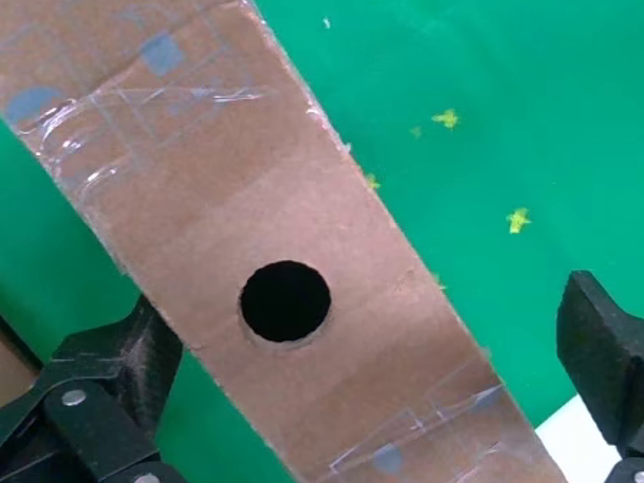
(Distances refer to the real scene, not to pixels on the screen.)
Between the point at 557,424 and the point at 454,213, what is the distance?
182 millimetres

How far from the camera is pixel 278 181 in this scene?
0.13 m

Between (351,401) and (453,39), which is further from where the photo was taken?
(453,39)

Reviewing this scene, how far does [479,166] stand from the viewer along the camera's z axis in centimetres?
39.9

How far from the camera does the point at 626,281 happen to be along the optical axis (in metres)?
0.43

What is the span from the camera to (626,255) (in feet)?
1.42

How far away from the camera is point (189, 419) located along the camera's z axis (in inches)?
15.12

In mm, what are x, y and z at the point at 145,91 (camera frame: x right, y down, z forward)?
(-34, -29, 123)

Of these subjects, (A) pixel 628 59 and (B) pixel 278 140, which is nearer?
(B) pixel 278 140

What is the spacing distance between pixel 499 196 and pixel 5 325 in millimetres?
309

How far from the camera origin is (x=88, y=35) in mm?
120

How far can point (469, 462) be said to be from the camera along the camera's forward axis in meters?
0.14

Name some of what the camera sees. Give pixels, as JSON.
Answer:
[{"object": "cardboard box", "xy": [281, 302]}]

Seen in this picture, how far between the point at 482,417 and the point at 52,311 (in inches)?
10.97

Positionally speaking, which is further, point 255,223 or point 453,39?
point 453,39

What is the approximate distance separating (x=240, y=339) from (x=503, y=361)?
332mm

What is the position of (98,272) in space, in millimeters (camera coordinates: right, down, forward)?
(-126, 18, 353)

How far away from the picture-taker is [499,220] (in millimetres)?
408
